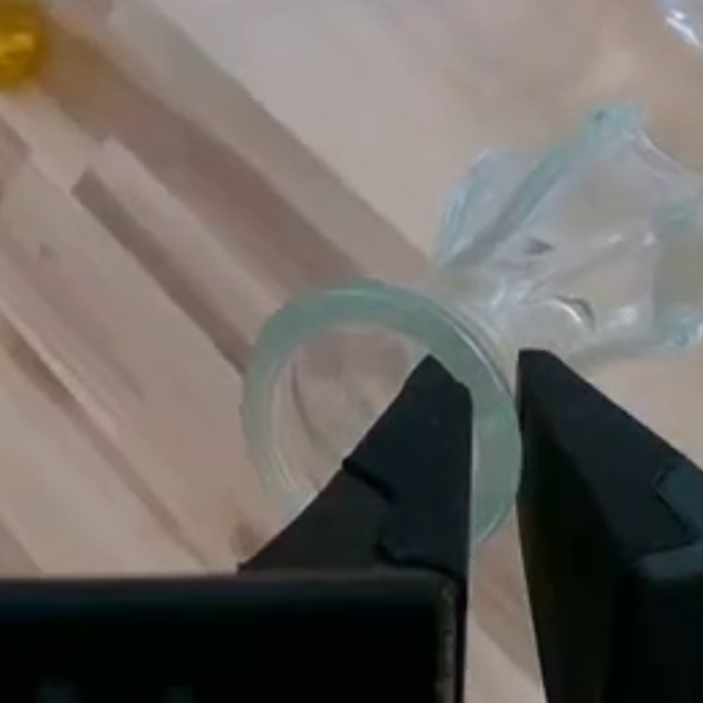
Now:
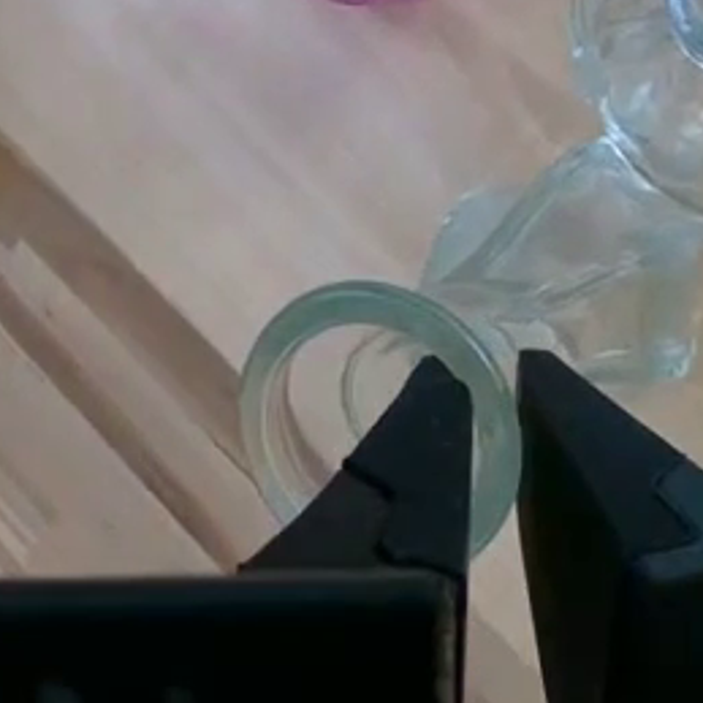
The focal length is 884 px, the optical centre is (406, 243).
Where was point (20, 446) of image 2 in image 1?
[109, 326]
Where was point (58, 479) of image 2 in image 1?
[145, 355]
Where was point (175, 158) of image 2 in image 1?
[290, 1]
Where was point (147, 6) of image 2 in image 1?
out of view
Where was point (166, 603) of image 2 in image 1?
on the gripper
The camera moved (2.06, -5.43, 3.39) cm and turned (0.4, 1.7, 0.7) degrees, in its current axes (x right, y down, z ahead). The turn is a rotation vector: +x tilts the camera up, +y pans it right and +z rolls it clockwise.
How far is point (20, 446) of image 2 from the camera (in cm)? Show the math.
In image 1: (109, 326)
Lens distortion: small
Corrected for the turn = (109, 326) rotated by (-0.4, -1.7, -0.7) degrees = (80, 337)
Parallax in y = 337 - 446 = -109 px
Pixels from centre = 337 - 243 = 94 px
Depth = (focal length * move down - pixels from centre * move ahead) / parallax = (884 * (-5.43) - 94 * 3.39) / (-109) = (-4800.12 - 318.66) / (-109) = -5118.78 / (-109) = 47.0 cm
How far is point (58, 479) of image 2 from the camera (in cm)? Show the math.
In image 1: (145, 355)
Lens distortion: small
Corrected for the turn = (145, 355) rotated by (-0.4, -1.7, -0.7) degrees = (117, 366)
Parallax in y = 366 - 479 = -113 px
Pixels from centre = 366 - 243 = 123 px
Depth = (focal length * move down - pixels from centre * move ahead) / parallax = (884 * (-5.43) - 123 * 3.39) / (-113) = (-4800.12 - 416.97) / (-113) = -5217.09 / (-113) = 46.2 cm
